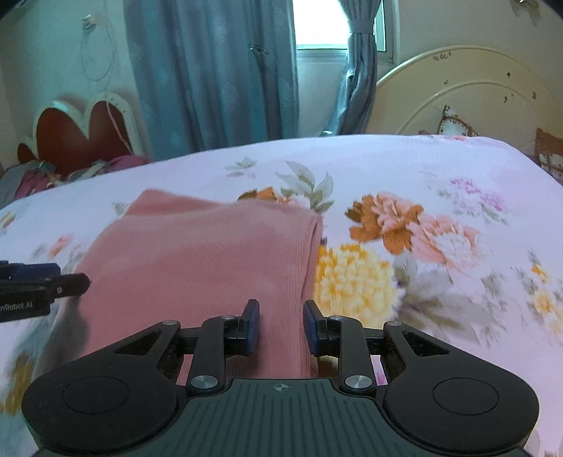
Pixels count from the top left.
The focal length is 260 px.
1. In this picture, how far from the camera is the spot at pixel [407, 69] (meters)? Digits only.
0.981
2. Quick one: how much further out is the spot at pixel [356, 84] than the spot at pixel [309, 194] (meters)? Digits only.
0.669
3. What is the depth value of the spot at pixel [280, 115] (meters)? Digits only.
1.159
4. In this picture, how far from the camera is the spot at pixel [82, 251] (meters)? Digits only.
0.309
